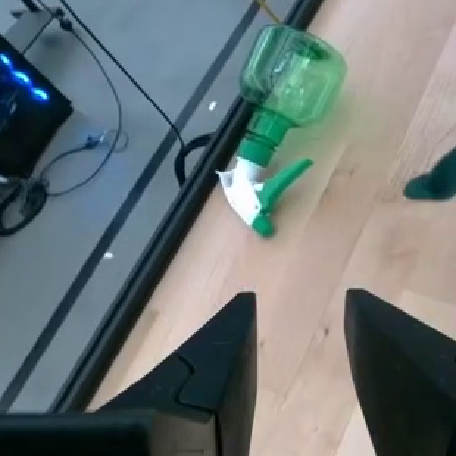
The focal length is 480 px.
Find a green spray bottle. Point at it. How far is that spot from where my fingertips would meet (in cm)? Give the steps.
Where the fingertips would meet: at (296, 307), depth ≈ 11.0 cm
Green spray bottle: at (296, 66), depth ≈ 40.1 cm
Forward = object depth − fingertip depth = 40.1 − 11.0 = 29.1 cm
Right of the fingertips ≈ 2.7 cm
Down from the fingertips ≈ -15.1 cm
Distance = √(forward² + right² + down²) = √(29.1² + 2.7² + (-15.1)²) = 32.9 cm
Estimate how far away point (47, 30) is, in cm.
308.7
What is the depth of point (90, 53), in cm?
268.4
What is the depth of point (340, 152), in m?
0.418
